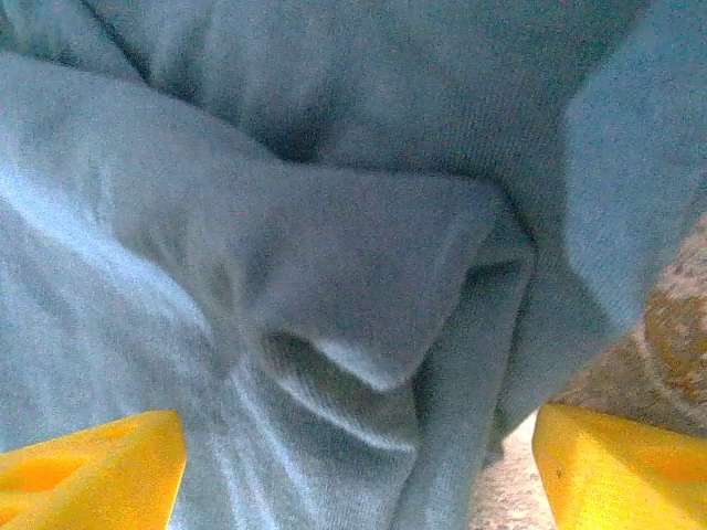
I'd like the distance from the camera to the spot at <143, 485>.

approx. 3.1 in

Depth reading at the spot at <249, 19>?

approx. 3.8 in

How far does the spot at <336, 345> sit from the spot at <468, 275>?

approx. 1.2 in

How far back from the lens is the spot at <336, 345>?

approx. 2.9 in

For this image, determine the depth of the spot at <615, 351>.

approx. 3.2 in

How far away does the spot at <533, 399> sit from the point where this was shot?

approx. 3.6 in

From the viewpoint of this shot, is the spot at <125, 31> under 6 in away?

yes

How far back from the lens is the spot at <468, 275>?

approx. 3.4 in

